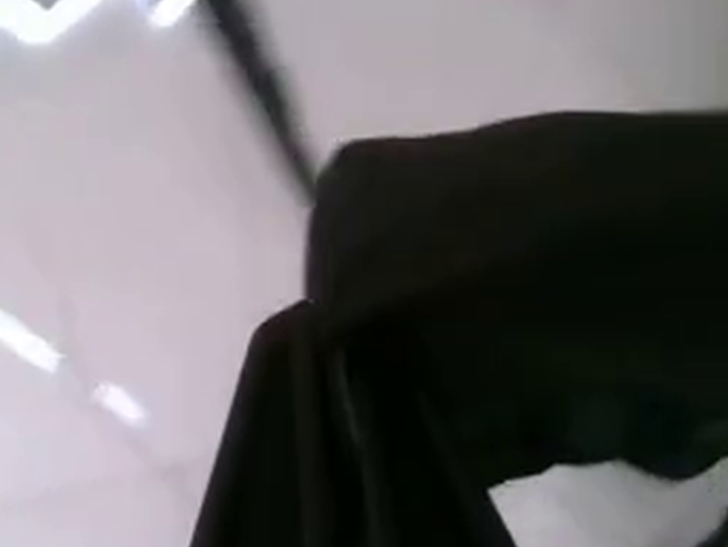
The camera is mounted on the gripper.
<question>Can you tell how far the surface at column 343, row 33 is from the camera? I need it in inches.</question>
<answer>Approximately 51.6in</answer>
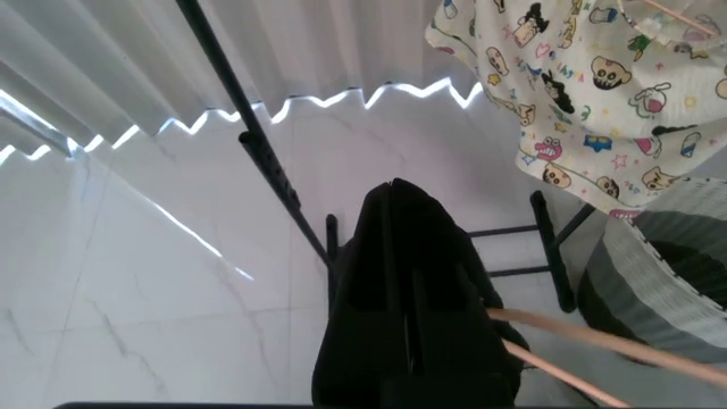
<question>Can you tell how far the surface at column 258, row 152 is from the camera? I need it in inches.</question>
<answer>Approximately 25.2in</answer>
